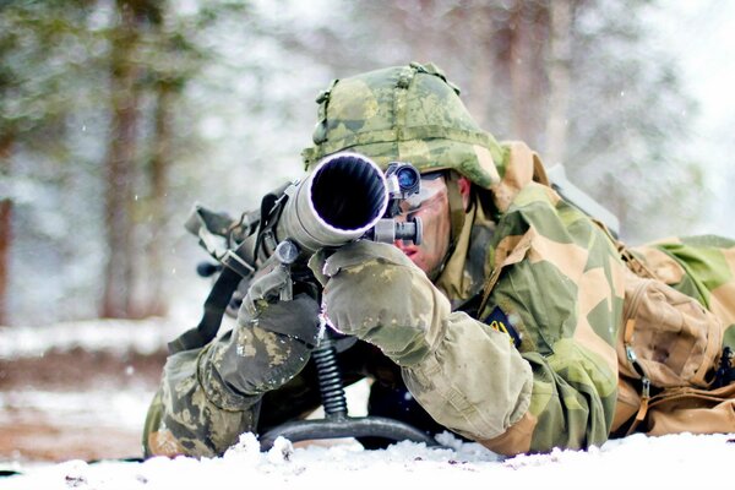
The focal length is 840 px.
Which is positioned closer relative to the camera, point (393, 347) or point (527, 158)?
point (393, 347)

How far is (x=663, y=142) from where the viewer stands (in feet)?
43.3

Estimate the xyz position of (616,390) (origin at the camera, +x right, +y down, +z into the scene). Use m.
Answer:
(0.65, 0.38, 2.17)

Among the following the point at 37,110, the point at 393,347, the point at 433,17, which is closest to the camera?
the point at 393,347

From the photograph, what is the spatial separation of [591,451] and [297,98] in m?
12.0

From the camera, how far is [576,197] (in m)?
3.11

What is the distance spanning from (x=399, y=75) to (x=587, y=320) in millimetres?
996

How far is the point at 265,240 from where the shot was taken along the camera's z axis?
2.05m

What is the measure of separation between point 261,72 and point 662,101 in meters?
6.30

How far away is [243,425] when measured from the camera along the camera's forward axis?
8.03 ft

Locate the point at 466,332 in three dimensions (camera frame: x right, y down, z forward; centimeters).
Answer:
(22, 20, 189)

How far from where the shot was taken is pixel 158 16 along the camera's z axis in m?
11.2

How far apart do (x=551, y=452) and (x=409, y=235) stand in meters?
0.64

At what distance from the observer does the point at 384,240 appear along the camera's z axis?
5.61ft

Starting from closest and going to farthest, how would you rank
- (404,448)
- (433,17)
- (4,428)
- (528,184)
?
(404,448)
(528,184)
(4,428)
(433,17)

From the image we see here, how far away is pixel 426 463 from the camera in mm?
1953

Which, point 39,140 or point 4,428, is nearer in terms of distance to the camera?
point 4,428

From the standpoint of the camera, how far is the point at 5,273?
12375 mm

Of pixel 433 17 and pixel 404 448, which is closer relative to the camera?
pixel 404 448

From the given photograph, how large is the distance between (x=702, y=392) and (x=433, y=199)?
1.01 meters

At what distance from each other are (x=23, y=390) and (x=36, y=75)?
4.25 m

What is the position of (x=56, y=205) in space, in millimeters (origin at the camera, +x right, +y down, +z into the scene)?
(-4942, -634, 13297)

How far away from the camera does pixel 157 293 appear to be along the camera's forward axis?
574 inches
